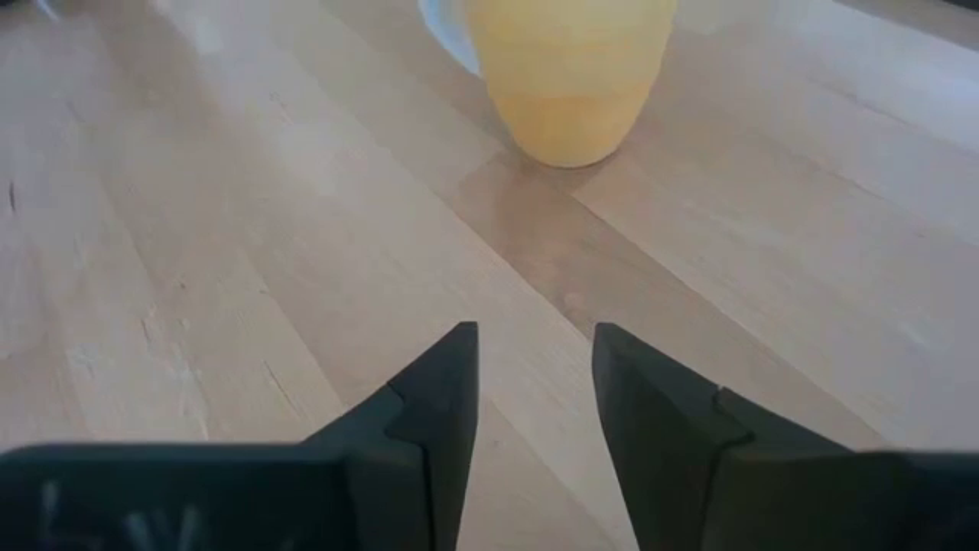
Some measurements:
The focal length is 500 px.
If the gripper were to line up with the mug, would it shift left or right? Right
how far ahead of the gripper tips is the mug along its axis Around 105 mm
How far do you have to raise or lower the gripper, in its own frame, to point straight at the mug? Up: 68 mm
